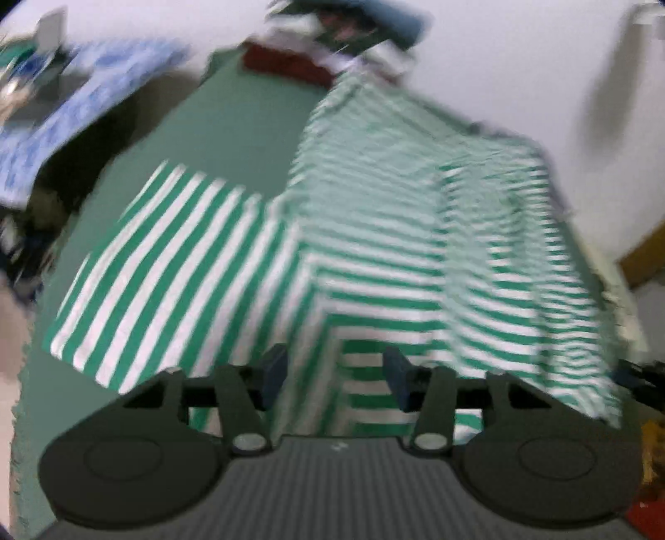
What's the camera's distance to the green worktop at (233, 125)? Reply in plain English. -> Measured from the camera, the green worktop at (233, 125) is 11.9 inches away.
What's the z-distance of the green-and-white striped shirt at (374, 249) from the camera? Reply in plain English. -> The picture puts the green-and-white striped shirt at (374, 249) at a depth of 10.4 inches.
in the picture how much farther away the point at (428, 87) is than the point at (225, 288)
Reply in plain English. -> Relative to the camera, the point at (428, 87) is deeper than the point at (225, 288) by 15.2 inches.
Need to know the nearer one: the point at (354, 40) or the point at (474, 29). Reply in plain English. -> For the point at (354, 40) versus the point at (474, 29), closer to the camera is the point at (354, 40).
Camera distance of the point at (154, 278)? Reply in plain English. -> The point at (154, 278) appears at a camera distance of 6.9 inches.
